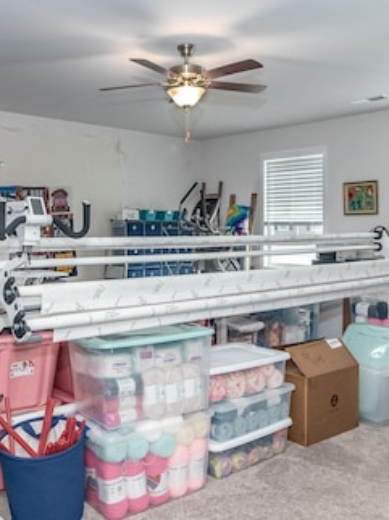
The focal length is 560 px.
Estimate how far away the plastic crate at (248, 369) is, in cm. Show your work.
Endpoints: (209, 373), (284, 373)
Physical size ~ 36.4 cm
Size in pixels = 284 - 209 = 75 px
Depth = focal length * physical size / size in pixels = 560 * 36.4 / 75 = 271.8 cm
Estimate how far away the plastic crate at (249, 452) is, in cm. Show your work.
Endpoints: (208, 461), (287, 438)
Physical size ~ 39.1 cm
Size in pixels = sqrt((287 - 208)**2 + (461 - 438)**2) = 82 px
Depth = focal length * physical size / size in pixels = 560 * 39.1 / 82 = 267.0 cm
